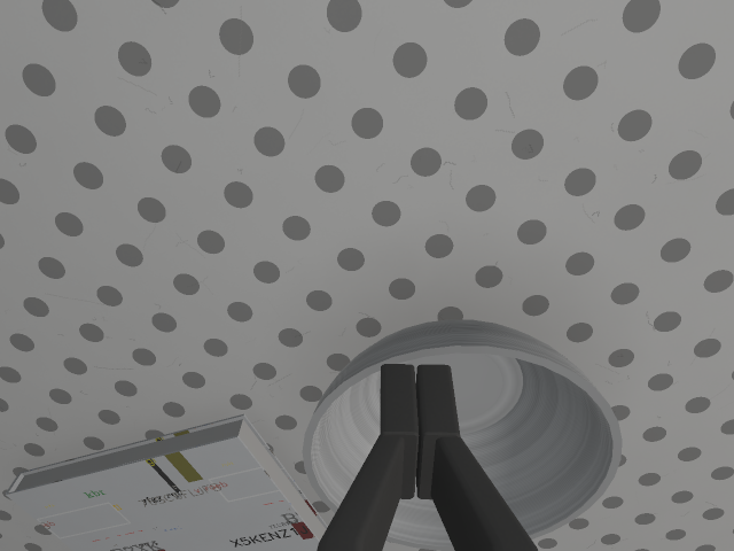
I want to know how far the bowl at column 498, row 418 is from the camera. In inches, please.
I'd say 9.5 inches.
Depth ordering question: the point at column 720, row 94 in front of the point at column 86, row 278 relative to the camera?
Yes
What's the depth of the point at column 101, row 429 in this frame (inches)?
Its depth is about 10.4 inches.
Estimate the true distance between the bowl at column 498, row 418 and the point at column 101, row 429. In inches, please.
roughly 7.2 inches
For this image, determine the depth of the point at column 666, row 121. In inches, please.
It's 6.7 inches away.
How far is the point at column 294, row 57 from me, looking through this camera (inches)?
Roughly 6.5 inches from the viewpoint.
What's the distance from my viewpoint to the point at column 243, row 479 (inches)?
10.2 inches, roughly.
